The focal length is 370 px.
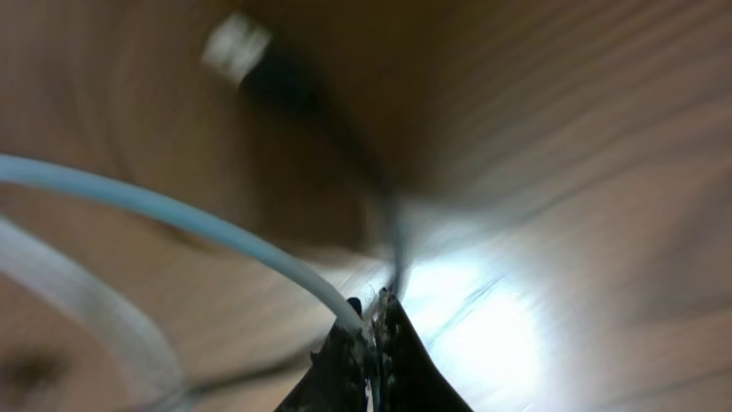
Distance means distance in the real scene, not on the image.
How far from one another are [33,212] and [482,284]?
0.495 feet

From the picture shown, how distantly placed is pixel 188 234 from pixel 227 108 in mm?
44

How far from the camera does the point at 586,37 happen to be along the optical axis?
0.101 metres

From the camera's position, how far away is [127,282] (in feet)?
0.419

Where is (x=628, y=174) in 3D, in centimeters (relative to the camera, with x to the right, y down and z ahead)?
(7.9, -0.9, 11.0)

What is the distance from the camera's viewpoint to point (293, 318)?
5.04 inches

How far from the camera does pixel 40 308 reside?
13.2 centimetres

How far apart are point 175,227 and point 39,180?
4.7 cm

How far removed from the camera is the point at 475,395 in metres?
0.132

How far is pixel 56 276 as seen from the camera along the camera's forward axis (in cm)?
12.9

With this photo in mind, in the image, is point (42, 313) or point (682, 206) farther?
point (42, 313)

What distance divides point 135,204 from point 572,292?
0.145 meters

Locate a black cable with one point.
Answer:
(395, 220)

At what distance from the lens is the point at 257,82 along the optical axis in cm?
10.9

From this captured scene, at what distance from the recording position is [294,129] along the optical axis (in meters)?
0.112

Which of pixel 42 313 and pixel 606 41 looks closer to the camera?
pixel 606 41

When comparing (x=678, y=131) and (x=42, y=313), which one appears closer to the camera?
(x=678, y=131)

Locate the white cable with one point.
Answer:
(206, 223)

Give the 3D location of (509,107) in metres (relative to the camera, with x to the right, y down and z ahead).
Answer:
(0.042, -0.028, 0.107)
